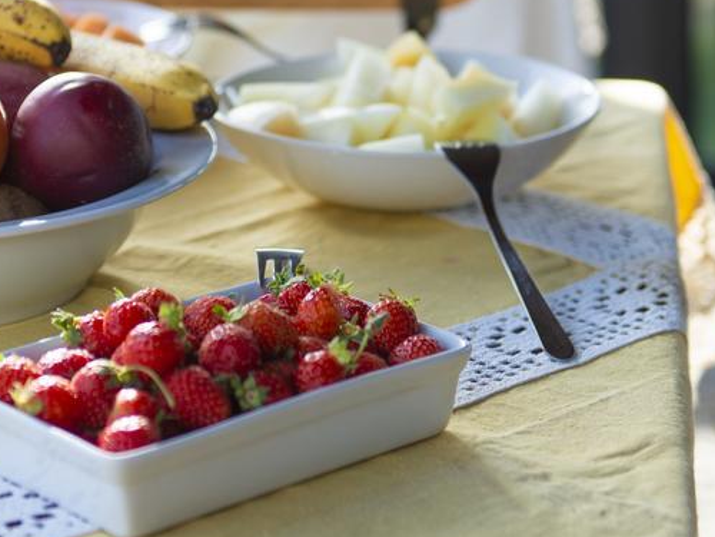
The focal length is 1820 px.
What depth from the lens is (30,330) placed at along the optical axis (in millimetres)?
855

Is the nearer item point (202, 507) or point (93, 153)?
point (202, 507)

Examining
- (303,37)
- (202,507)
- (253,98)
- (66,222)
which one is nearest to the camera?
(202,507)

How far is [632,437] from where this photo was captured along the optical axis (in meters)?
0.75

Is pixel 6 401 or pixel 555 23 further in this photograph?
pixel 555 23

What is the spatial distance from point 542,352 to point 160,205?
30 centimetres

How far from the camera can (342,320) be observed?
732 mm

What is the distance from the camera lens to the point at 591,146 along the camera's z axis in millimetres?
1176

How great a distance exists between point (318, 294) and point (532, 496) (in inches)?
4.4

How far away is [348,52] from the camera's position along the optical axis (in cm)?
114

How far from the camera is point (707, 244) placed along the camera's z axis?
4.07 feet

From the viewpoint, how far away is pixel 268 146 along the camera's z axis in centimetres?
101

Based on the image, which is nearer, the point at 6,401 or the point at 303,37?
the point at 6,401

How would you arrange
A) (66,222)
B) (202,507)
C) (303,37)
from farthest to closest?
(303,37) → (66,222) → (202,507)

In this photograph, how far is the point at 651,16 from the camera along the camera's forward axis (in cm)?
315

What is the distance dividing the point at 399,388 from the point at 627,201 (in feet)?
1.28

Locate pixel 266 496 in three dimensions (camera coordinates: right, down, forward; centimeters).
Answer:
(-3, 9, 69)

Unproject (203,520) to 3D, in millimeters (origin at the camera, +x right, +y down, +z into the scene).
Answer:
(-57, 92, 674)

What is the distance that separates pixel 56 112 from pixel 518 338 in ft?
0.78

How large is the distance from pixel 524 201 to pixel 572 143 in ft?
0.14

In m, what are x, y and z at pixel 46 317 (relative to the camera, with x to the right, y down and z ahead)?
(-0.15, 0.02, 0.87)

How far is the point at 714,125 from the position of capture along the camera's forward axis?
3.31 m

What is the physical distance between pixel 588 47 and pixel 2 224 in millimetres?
1357
